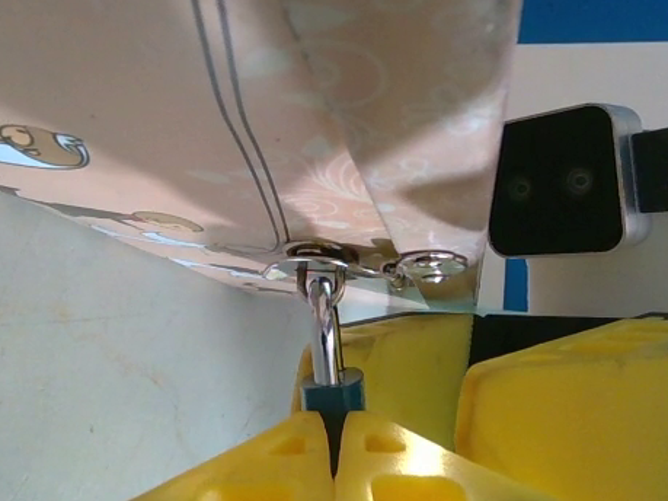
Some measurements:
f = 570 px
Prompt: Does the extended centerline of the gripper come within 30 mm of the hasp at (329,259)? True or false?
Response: true

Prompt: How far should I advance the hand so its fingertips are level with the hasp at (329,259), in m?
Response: 0.028 m in the pointing direction.

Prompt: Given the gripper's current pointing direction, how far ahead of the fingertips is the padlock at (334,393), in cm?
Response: That'd be 0.5 cm.

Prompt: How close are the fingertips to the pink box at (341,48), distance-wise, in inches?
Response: 2.6 in, roughly.

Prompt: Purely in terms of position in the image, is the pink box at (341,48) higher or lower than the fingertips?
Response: The pink box at (341,48) is higher in the image.

